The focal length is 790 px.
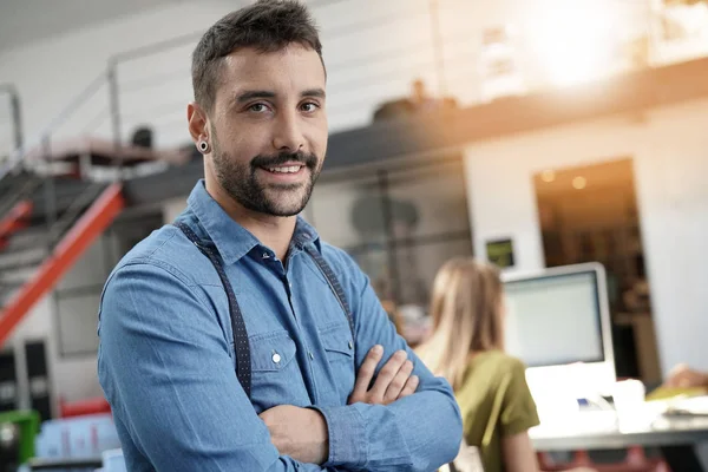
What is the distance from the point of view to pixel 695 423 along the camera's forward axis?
2.31 m

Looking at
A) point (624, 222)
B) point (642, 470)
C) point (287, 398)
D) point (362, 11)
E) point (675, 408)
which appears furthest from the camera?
point (362, 11)

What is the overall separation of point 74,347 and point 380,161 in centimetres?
558

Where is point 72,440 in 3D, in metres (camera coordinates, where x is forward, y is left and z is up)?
(3.89, 1.38, -1.00)

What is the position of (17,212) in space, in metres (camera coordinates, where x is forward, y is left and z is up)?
(7.84, 3.33, 0.23)

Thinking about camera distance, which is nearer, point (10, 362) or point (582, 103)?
point (582, 103)

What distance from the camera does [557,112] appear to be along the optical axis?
5750 millimetres

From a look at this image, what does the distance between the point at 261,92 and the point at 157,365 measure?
436mm

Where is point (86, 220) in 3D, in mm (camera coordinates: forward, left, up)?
(6898, 2323, 138)

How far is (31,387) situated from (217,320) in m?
8.89

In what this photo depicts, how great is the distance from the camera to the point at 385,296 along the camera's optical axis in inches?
320

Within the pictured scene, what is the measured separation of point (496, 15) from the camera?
27.2 feet

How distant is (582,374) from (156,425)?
2.06 metres

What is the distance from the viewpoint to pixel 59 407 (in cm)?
952

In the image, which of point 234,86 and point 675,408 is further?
point 675,408

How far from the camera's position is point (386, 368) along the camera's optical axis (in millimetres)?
1389

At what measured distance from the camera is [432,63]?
8.59m

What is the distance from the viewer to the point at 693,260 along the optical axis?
6.18 metres

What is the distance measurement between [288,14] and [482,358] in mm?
1245

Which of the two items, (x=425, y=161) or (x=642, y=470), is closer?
(x=642, y=470)

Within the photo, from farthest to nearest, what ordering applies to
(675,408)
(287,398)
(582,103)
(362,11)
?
(362,11), (582,103), (675,408), (287,398)

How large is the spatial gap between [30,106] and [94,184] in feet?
15.0

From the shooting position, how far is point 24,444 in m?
6.15
